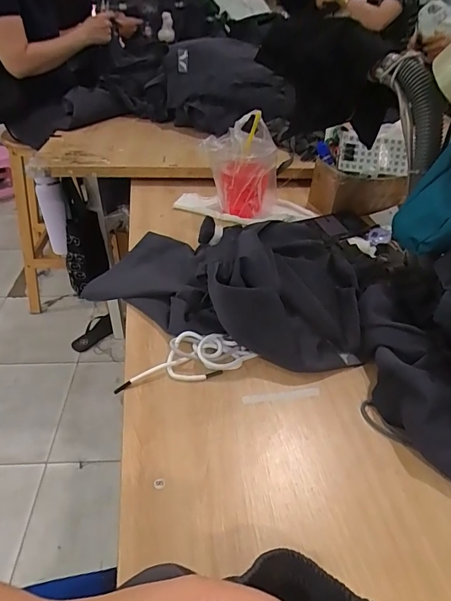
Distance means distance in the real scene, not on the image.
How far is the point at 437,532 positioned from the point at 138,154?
972 millimetres

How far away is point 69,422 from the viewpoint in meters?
1.376

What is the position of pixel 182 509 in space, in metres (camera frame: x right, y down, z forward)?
(-0.042, 0.203, 0.401)

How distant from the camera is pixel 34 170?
95.1 cm

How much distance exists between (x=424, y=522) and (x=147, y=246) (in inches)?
22.11

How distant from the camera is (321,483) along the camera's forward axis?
0.427 meters

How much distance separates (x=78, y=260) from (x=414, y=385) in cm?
104.5

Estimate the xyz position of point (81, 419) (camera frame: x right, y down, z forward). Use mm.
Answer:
(-485, 399, 1386)

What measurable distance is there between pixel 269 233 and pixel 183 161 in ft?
1.520

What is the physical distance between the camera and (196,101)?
111.9cm

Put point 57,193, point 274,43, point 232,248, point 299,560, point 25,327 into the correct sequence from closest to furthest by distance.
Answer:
point 299,560 → point 232,248 → point 274,43 → point 57,193 → point 25,327

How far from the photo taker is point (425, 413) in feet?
1.403

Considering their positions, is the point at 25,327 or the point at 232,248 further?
the point at 25,327

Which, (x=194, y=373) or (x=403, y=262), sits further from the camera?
(x=403, y=262)

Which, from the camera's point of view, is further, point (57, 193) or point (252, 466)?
point (57, 193)

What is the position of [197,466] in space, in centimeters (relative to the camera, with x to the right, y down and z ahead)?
(-3.0, 17.6, 43.6)

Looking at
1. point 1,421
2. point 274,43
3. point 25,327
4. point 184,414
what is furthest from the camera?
point 25,327

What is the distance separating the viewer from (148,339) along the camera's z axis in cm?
57.7

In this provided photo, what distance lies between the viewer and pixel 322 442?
464mm

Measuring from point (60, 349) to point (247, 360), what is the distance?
1.240 meters

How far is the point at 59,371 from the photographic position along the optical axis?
152.8 centimetres

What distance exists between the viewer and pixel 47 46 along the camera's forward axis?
1.130 metres

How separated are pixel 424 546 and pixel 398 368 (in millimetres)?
172
